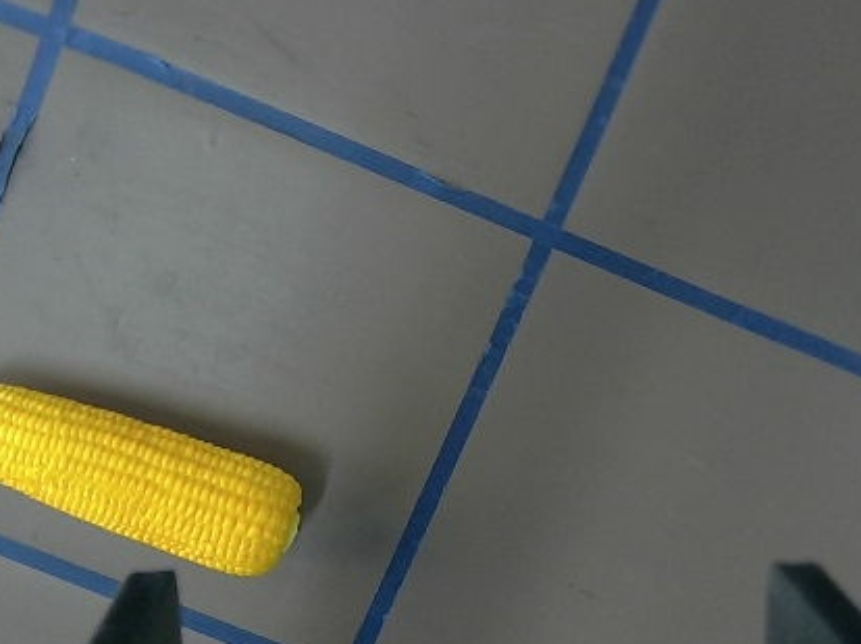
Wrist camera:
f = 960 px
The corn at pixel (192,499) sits 0.273 meters from the gripper's fingertips.
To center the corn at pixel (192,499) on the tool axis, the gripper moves 0.097 meters to the left and 0.078 meters down.
